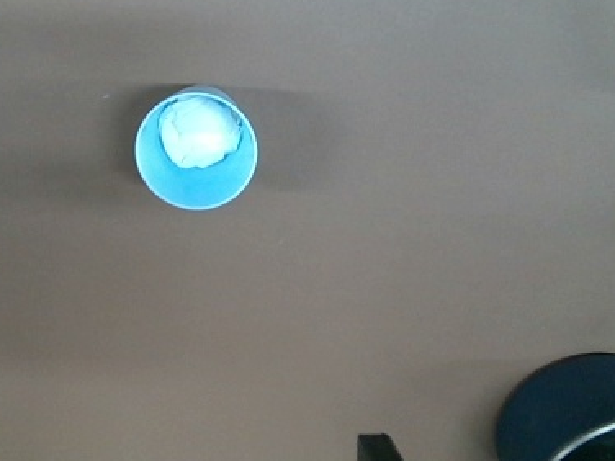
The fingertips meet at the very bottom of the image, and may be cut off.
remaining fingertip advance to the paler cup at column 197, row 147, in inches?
Approximately 12.0 inches.

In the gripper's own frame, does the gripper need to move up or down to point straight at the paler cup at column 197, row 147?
Up.

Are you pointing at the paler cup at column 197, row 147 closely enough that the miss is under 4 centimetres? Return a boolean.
false

